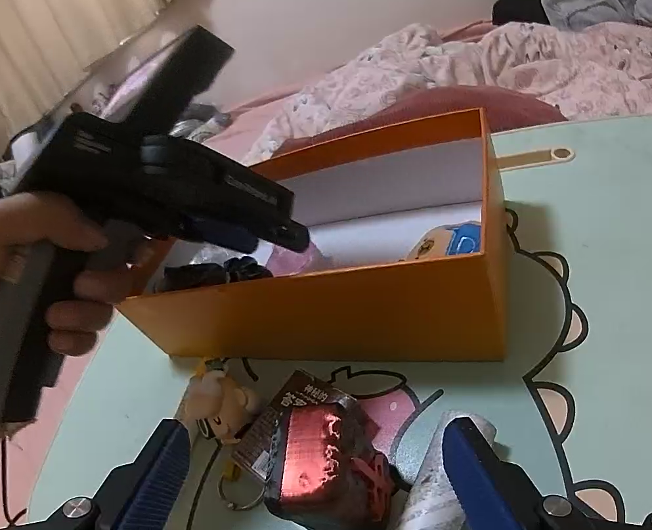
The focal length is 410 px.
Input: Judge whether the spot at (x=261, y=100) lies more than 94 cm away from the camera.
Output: yes
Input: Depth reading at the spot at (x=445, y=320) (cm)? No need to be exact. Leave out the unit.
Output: 16
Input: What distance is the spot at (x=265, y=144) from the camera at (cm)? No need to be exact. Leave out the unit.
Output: 95
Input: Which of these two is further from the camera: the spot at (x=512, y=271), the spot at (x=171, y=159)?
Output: spot at (x=512, y=271)
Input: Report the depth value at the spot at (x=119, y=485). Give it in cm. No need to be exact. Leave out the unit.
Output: 7
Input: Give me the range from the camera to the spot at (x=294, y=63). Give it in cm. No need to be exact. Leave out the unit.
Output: 139
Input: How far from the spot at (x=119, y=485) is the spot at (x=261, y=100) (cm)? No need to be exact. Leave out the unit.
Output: 160
